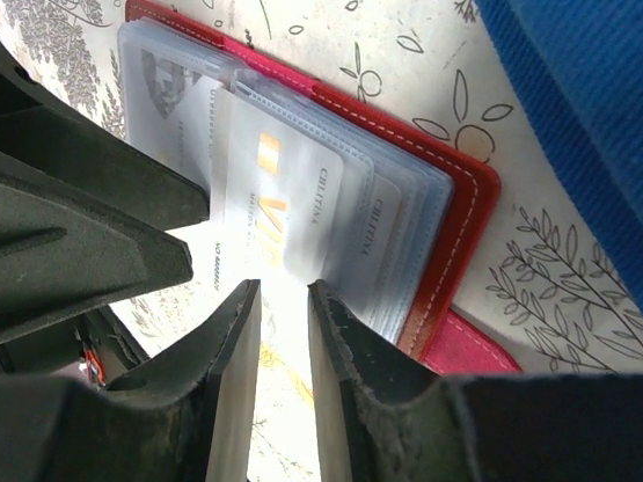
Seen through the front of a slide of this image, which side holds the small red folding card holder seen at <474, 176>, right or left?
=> right
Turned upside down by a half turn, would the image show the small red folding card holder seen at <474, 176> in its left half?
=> yes
